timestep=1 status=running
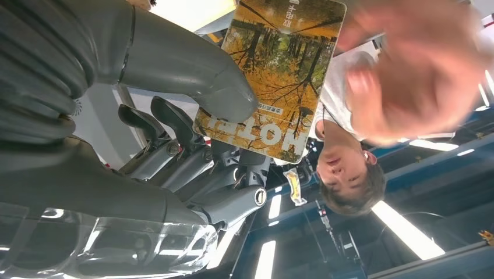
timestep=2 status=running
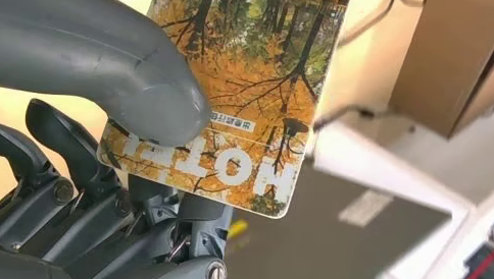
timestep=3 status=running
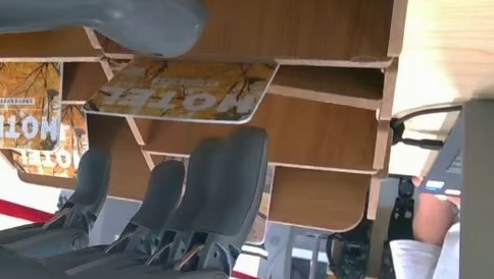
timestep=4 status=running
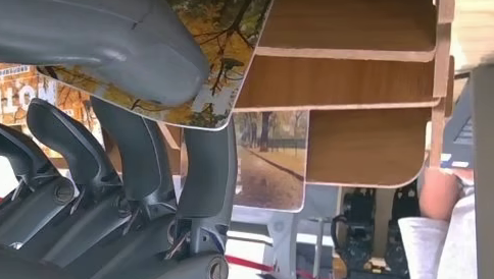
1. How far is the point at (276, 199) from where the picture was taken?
Approximately 19.8 centimeters.
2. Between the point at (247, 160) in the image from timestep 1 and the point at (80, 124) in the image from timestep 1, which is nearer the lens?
The point at (247, 160) in the image from timestep 1.
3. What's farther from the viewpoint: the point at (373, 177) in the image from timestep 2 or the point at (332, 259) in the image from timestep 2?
The point at (373, 177) in the image from timestep 2.
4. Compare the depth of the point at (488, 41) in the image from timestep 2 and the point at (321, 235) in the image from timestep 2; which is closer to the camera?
The point at (321, 235) in the image from timestep 2.
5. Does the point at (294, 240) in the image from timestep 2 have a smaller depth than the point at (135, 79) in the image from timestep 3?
No.
